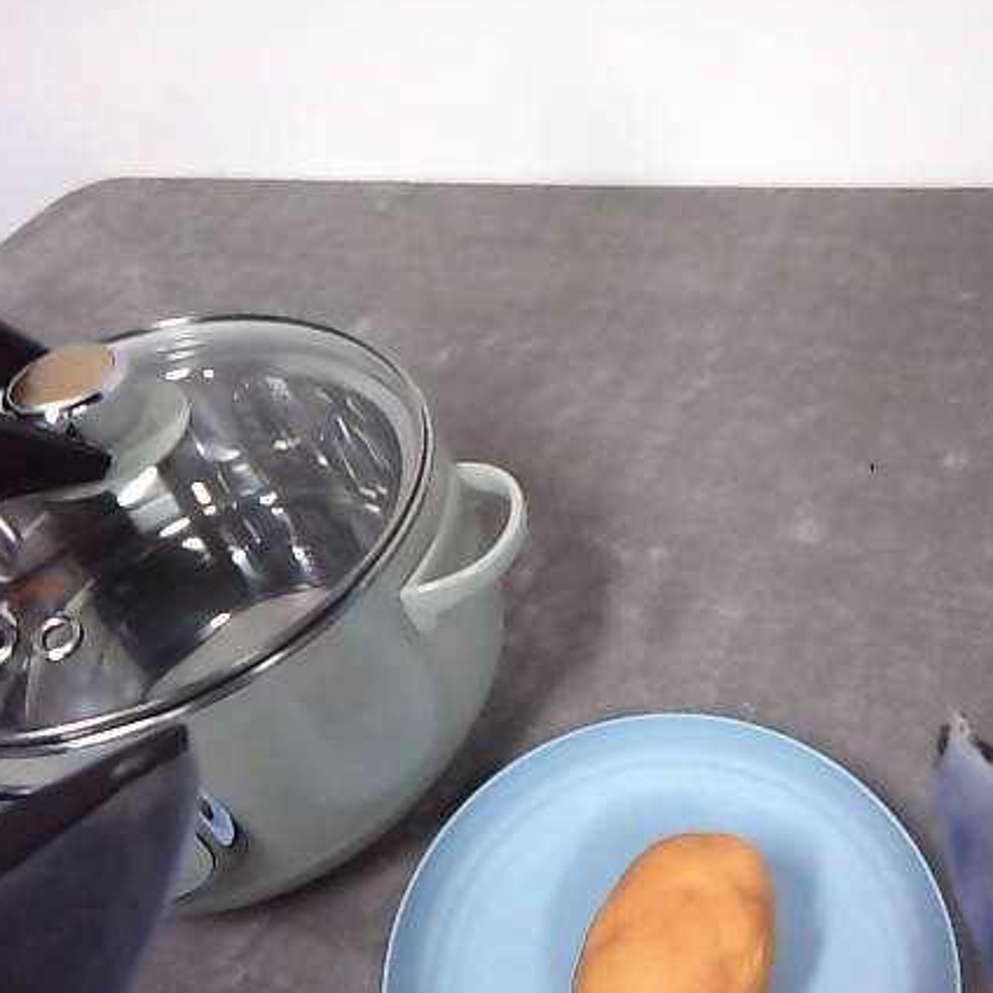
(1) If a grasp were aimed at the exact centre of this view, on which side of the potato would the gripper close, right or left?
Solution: Left.
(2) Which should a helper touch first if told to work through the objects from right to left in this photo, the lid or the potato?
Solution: The potato.
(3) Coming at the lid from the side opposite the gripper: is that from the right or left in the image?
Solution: Left.
